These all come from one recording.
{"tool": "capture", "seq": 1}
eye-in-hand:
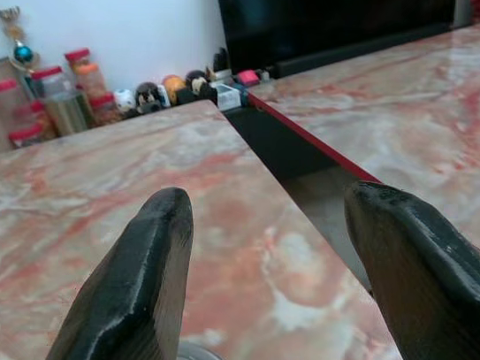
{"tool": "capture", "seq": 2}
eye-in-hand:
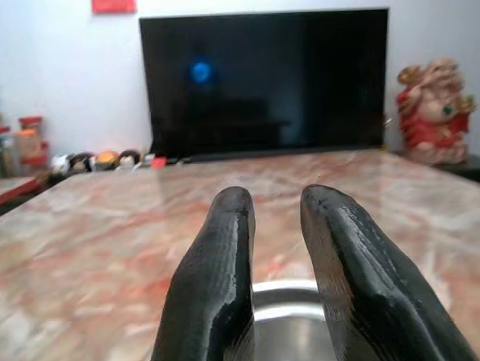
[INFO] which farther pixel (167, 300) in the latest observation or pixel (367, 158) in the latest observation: pixel (367, 158) in the latest observation
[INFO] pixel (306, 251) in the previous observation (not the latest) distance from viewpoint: 348 millimeters
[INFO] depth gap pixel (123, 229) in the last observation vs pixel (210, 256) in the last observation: 438 millimeters
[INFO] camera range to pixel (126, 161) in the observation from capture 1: 635 millimeters
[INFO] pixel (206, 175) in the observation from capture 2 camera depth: 796 millimeters
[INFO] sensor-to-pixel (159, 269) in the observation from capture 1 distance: 64 millimeters
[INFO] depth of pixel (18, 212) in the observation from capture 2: 621 millimeters
